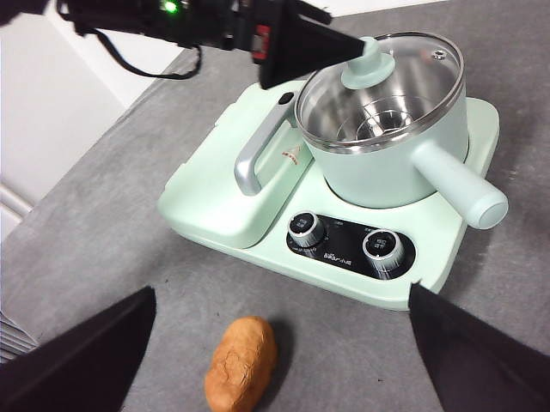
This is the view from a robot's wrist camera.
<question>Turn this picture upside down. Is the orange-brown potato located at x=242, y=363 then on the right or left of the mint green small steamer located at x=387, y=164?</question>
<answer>right</answer>
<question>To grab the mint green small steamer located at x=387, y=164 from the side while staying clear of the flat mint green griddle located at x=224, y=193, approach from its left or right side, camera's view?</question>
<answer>right</answer>
